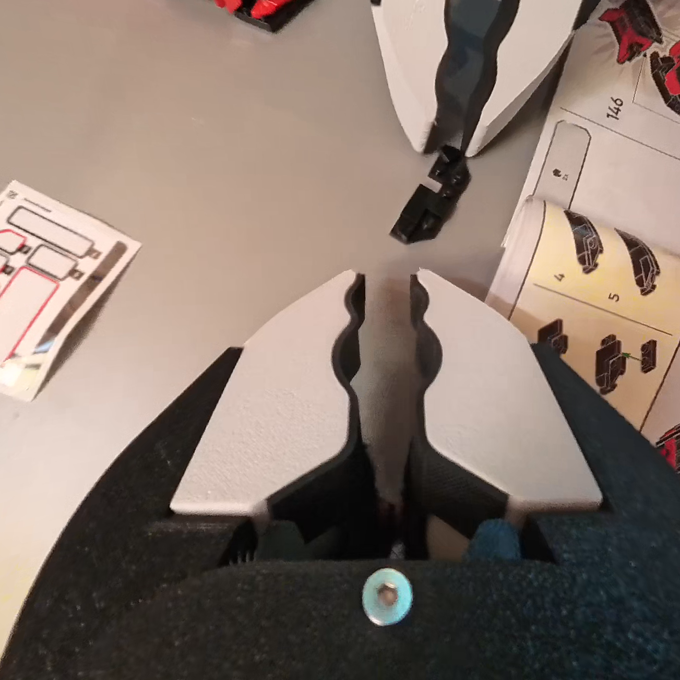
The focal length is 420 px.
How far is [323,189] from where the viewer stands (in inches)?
6.66

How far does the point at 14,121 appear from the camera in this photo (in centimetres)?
17.1

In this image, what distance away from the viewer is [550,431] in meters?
0.072

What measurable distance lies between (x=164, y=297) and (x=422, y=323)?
10.6 cm

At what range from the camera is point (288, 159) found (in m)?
0.170

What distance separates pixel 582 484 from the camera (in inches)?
2.52

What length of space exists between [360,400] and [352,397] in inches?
2.99

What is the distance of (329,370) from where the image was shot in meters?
0.091

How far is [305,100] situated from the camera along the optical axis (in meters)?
0.173

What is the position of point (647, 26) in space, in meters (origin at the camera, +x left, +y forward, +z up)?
(-0.153, 0.179, 0.156)

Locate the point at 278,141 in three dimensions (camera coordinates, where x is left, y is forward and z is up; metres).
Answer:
(0.024, 0.171, 0.083)

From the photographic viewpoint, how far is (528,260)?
14.2 cm

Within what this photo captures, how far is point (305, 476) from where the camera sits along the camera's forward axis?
0.071 m

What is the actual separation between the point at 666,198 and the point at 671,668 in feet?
0.627

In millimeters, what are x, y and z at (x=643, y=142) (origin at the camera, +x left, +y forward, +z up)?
(-139, 170, 91)
